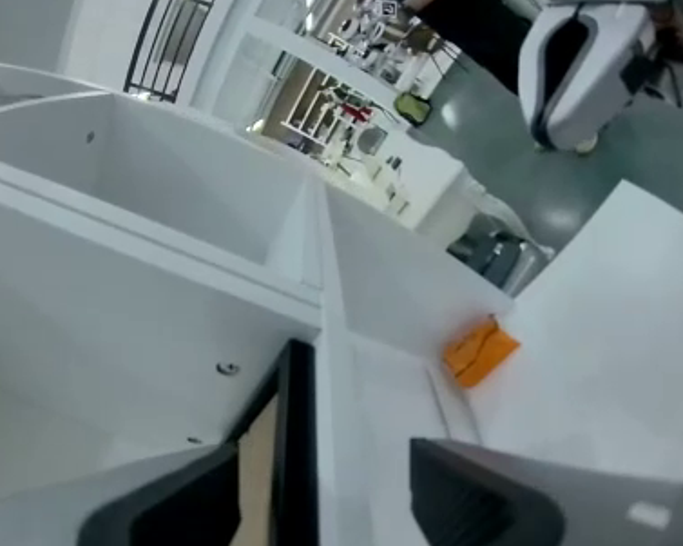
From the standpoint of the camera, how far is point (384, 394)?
0.486 meters

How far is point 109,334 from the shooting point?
126mm

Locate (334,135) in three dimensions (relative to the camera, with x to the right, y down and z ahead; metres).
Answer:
(-0.089, -2.329, 4.469)

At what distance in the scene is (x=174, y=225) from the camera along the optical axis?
1.262 ft

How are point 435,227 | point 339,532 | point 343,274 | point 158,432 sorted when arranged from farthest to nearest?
point 435,227 > point 343,274 > point 158,432 > point 339,532

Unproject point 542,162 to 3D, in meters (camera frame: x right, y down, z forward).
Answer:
(1.372, -0.783, 1.653)

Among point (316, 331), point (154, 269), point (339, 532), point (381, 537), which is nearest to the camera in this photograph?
point (339, 532)

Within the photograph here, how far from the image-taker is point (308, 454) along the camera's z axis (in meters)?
0.099

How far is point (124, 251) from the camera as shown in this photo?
0.103 metres

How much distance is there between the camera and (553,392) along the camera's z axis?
16.22 inches

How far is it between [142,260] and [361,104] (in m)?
4.722

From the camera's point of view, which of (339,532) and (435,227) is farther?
(435,227)

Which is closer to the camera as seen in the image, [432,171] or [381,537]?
[381,537]

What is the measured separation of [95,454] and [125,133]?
0.403 meters

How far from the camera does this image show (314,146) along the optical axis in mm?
4548

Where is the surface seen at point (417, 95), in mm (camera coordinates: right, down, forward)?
(1061, -2432, 3471)

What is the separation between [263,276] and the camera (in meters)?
0.147

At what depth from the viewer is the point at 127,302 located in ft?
0.382

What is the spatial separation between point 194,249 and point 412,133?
13.228 feet

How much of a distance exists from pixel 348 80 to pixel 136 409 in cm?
405.1

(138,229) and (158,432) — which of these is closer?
(138,229)

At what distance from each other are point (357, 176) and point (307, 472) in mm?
1805

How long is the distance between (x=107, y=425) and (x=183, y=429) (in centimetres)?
9.2
